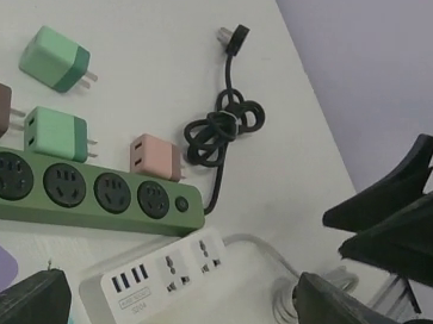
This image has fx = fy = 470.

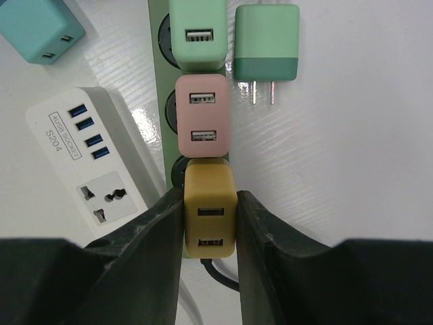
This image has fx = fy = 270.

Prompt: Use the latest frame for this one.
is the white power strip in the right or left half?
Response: left

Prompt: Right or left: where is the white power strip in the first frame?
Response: left

